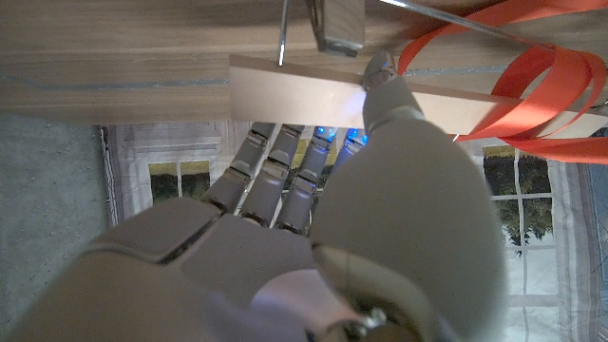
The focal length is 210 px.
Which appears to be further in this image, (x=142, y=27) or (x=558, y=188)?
(x=558, y=188)

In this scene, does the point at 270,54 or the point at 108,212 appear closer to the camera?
the point at 270,54

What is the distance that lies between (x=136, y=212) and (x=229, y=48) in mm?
573

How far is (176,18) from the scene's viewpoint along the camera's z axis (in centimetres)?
17.1

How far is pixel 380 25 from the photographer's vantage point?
7.35 inches

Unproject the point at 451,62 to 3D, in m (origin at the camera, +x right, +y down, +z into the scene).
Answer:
(0.177, -0.132, 0.260)

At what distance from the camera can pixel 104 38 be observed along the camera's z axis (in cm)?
19.5

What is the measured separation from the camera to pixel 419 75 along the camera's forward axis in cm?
29.8

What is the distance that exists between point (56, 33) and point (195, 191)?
1.392 feet

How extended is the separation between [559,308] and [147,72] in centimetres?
98.5

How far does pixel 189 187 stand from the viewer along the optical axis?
57.3 centimetres

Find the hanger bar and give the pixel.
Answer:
(313, 95)

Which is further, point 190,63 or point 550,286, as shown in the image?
point 550,286

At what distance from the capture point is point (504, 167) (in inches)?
21.52

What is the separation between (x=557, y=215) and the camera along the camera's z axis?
54.2cm

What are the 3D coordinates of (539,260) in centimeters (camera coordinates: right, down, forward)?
(59.1, 19.5, 54.1)

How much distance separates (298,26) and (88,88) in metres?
0.334

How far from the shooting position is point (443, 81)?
322mm
